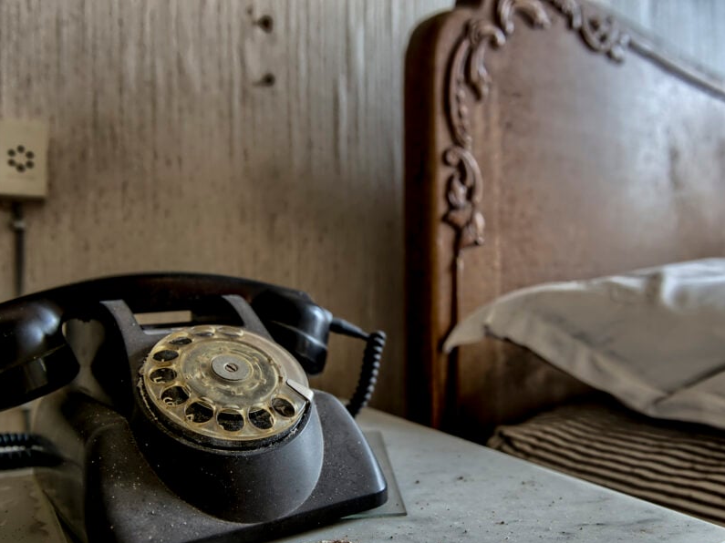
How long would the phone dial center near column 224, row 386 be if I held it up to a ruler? 9.5cm
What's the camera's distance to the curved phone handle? 51.1cm
